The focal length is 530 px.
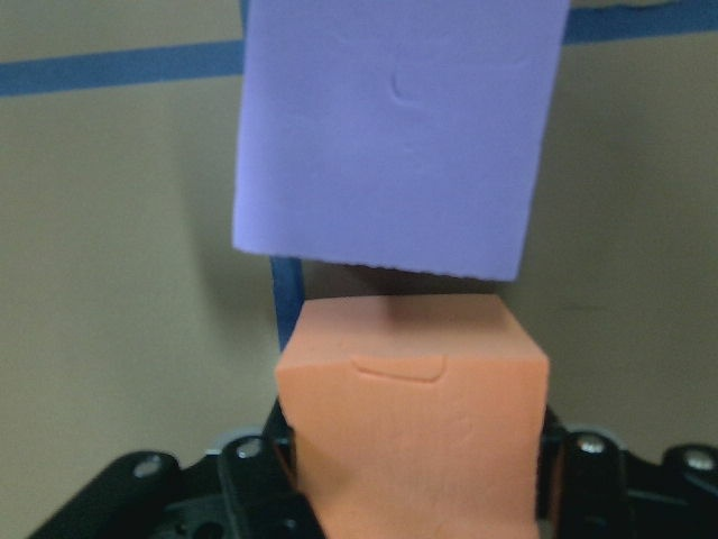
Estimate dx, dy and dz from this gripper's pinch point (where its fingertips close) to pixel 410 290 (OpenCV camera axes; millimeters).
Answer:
(2, -31, 11)

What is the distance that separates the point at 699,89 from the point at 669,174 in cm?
2.6

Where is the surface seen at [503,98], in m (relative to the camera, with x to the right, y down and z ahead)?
(0.025, -0.032, 0.098)

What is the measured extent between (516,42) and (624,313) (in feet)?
0.36

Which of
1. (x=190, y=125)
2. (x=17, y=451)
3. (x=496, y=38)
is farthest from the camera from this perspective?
(x=17, y=451)

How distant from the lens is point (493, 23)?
3.77 inches

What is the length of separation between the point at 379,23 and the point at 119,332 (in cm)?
13.6

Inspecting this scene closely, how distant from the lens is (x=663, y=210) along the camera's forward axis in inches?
6.42

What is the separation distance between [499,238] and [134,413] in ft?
0.48

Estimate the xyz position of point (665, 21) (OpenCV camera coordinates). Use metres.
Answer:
(0.087, -0.072, 0.152)

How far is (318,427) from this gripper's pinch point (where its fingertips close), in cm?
5.0

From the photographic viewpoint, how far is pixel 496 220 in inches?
4.03

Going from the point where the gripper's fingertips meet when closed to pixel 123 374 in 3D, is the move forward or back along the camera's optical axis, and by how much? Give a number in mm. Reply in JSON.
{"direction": "forward", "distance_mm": 21}

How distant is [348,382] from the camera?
10.7 centimetres

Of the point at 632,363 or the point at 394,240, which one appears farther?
the point at 632,363

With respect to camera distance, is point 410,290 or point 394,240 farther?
point 410,290

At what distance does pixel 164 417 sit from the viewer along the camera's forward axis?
18.3cm

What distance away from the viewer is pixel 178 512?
95mm

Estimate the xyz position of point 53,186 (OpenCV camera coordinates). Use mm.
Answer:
(-101, -26, 168)

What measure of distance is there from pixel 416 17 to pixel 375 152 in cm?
2.5

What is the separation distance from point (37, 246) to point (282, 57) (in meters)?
0.12

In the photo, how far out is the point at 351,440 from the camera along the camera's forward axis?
0.361ft

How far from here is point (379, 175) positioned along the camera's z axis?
101 millimetres

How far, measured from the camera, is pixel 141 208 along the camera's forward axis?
168 mm

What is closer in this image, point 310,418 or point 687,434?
point 310,418

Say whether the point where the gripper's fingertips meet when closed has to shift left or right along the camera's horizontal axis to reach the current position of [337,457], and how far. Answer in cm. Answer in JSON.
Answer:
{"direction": "left", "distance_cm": 1.8}

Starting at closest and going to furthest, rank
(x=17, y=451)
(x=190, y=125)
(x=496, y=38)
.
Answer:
(x=496, y=38)
(x=190, y=125)
(x=17, y=451)
